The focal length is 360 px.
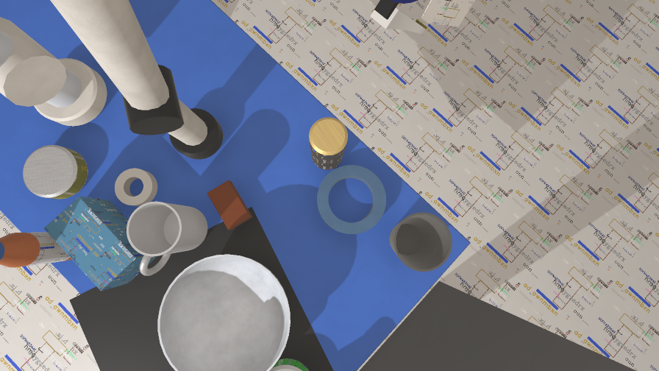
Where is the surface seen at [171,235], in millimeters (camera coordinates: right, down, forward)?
(-260, 82, 600)

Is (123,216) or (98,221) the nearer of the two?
(98,221)

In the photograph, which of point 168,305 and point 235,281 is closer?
point 168,305

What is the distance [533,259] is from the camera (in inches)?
56.09

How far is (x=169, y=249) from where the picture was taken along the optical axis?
0.49 m

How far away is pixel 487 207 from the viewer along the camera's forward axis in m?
1.44

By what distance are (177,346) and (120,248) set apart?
0.539 ft

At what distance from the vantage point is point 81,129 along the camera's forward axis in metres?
0.62

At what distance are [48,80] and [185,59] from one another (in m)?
0.20

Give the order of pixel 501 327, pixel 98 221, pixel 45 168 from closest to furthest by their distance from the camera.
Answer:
pixel 98 221 → pixel 45 168 → pixel 501 327

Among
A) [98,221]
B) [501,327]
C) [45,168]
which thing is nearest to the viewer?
[98,221]

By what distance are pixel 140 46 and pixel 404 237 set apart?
0.46 meters

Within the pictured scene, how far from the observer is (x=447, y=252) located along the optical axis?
0.51m

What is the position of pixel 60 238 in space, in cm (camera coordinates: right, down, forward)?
(-38.6, 7.6, 52.3)

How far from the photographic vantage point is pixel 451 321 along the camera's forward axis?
108.0 centimetres

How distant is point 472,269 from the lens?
1.42 m

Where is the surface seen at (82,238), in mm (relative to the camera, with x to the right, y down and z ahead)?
(-355, 77, 524)

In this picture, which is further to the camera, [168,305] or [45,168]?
[45,168]

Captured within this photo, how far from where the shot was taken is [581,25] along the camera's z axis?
1.54 meters

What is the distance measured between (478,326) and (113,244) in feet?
2.82

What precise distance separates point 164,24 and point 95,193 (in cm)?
31.6

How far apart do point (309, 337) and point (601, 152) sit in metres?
1.49

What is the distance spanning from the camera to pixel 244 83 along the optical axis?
2.088 feet
